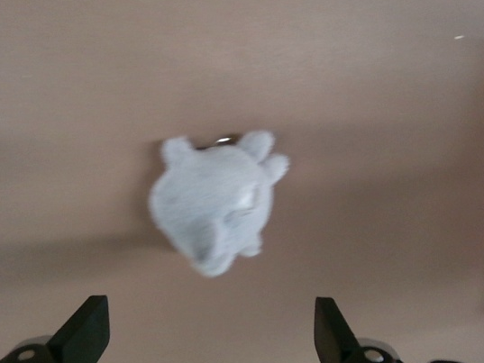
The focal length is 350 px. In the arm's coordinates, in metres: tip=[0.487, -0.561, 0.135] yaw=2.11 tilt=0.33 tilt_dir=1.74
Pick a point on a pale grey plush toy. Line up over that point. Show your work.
Pale grey plush toy: at (211, 198)
Going straight down, the gripper lands at: (182, 252)
Error right in the image ≈ 0.020 m
Error up in the image ≈ 0.038 m
Image right, in the arm's axes = (cos(yaw), sin(yaw)) = (cos(2.11), sin(2.11)) = (-0.513, 0.858)
Image up, in the arm's axes = (-sin(yaw), cos(yaw)) = (-0.858, -0.513)
Move = error right × image right + error up × image up = 0.020 × (-0.513, 0.858) + 0.038 × (-0.858, -0.513) = (-0.043, -0.002) m
New position = tip + move = (0.487, -0.561) + (-0.043, -0.002) = (0.444, -0.563) m
Length of the move = √((-0.043)² + (-0.002)²) = 0.043 m
Lined up already (within 0.02 m)? 0.043 ≥ 0.02, so no
